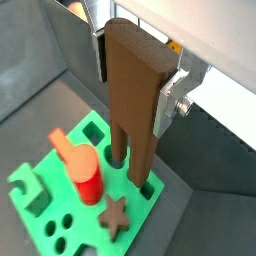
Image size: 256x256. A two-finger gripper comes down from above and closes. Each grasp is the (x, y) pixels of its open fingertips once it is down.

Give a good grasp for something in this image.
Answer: [[107, 246], [126, 197]]

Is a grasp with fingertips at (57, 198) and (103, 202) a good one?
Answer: No

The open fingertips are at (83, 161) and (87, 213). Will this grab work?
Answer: No

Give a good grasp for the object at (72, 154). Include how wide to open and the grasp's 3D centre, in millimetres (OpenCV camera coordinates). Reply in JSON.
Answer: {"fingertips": [[66, 185], [104, 160]], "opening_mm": 71, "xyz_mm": [-67, 58, 268]}

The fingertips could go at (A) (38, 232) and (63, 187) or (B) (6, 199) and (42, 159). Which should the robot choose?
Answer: B

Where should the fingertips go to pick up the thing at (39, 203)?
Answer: [[20, 198], [42, 172]]

